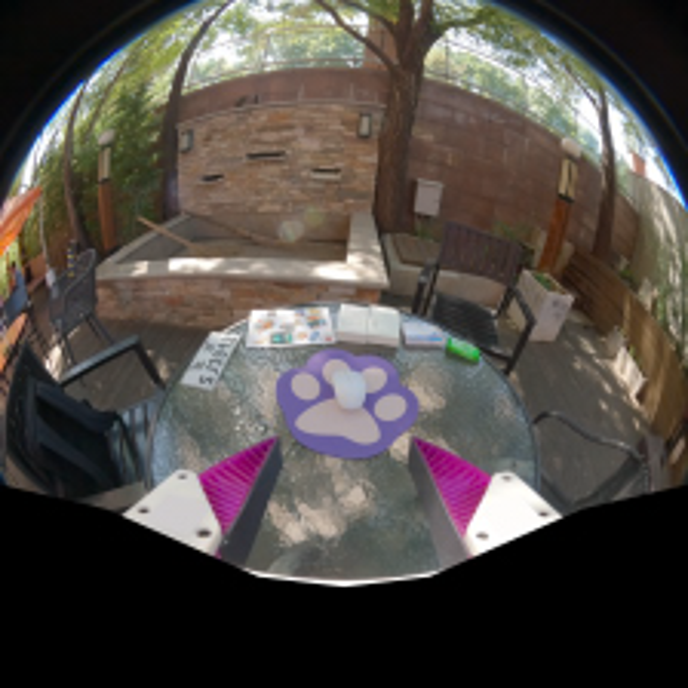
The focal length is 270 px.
What's the depth of point (373, 121) in this frame (m)? A rough figure will do.
2.2 m.
what depth is point (204, 228) at
[m] A rough figure will do.
3.0 m.
For this photo, is point (317, 560) or point (284, 253) closer to the camera?
Point (317, 560).
Say the depth of point (314, 517). [m] A rough figure will do.
0.3 m.
Range to point (330, 152) (m)? A rough figure will do.
2.4 m.
Would you say point (345, 179) lies more than 7 m from where the camera is? (yes/no)
No.
